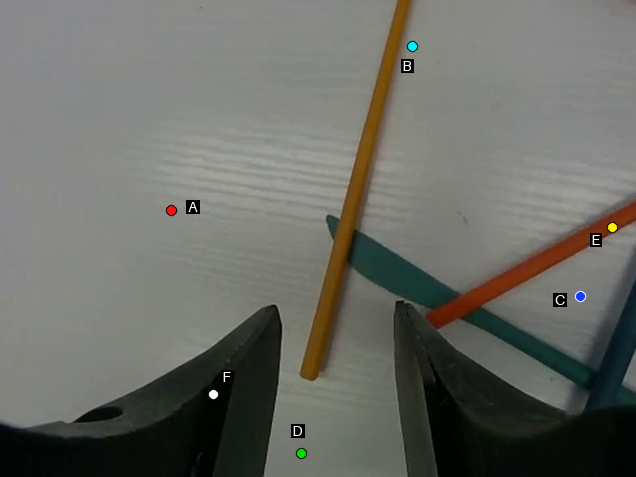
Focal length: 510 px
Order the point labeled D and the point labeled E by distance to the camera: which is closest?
the point labeled E
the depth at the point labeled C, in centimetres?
18.5cm
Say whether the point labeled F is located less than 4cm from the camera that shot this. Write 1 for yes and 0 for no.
0
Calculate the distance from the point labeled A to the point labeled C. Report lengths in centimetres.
17.1cm
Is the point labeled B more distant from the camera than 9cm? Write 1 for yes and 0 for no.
1
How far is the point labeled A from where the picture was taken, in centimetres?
22.8cm
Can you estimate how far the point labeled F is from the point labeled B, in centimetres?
16.3cm
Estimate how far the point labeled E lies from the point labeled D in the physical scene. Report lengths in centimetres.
15.2cm
